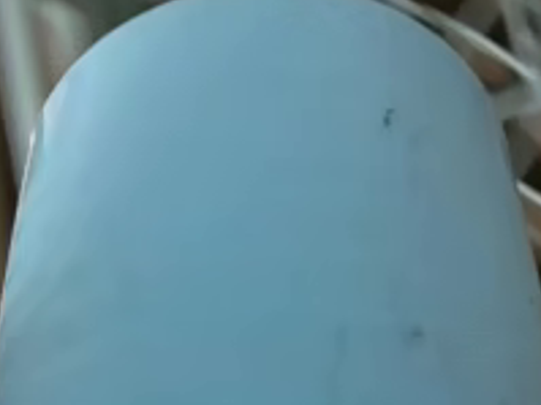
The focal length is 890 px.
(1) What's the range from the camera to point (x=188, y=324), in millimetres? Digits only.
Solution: 81
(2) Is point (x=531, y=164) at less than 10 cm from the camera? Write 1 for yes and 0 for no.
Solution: 0
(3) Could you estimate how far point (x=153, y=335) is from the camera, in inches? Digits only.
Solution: 3.2
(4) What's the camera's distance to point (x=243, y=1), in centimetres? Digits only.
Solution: 10.2
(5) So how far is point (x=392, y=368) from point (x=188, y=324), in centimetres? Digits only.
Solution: 1.9
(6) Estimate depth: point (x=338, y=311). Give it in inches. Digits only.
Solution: 3.2
